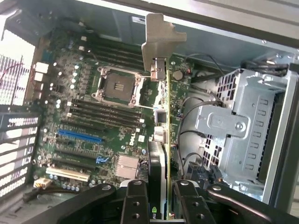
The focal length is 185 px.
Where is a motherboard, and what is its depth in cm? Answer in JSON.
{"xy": [93, 108], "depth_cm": 37.6}
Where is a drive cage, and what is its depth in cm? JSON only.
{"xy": [242, 125], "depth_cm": 31.0}
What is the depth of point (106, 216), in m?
0.095
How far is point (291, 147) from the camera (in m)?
0.243
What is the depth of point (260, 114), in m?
0.311
